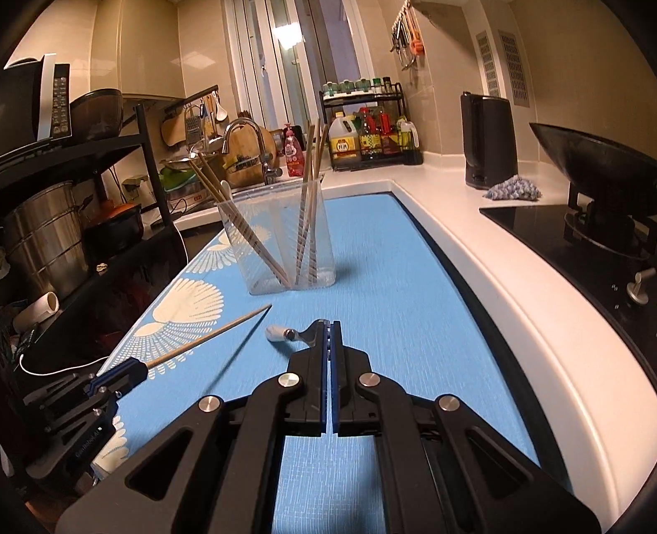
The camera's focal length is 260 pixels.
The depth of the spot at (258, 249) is thirty-six centimetres.
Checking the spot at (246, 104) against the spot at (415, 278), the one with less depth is the spot at (415, 278).
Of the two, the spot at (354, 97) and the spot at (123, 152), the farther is the spot at (354, 97).
